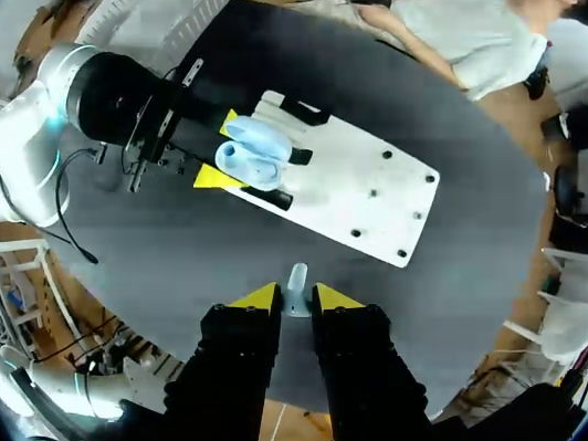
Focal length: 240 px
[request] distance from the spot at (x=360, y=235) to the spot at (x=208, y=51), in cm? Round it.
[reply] ~39cm.
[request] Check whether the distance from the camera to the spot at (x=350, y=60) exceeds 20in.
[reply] No.
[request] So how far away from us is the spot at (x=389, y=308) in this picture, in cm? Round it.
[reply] ~33cm.
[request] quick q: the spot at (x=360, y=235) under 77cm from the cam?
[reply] Yes.
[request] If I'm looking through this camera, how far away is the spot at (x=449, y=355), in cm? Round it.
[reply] ~34cm.
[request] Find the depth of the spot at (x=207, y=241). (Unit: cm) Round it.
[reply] ~32cm.
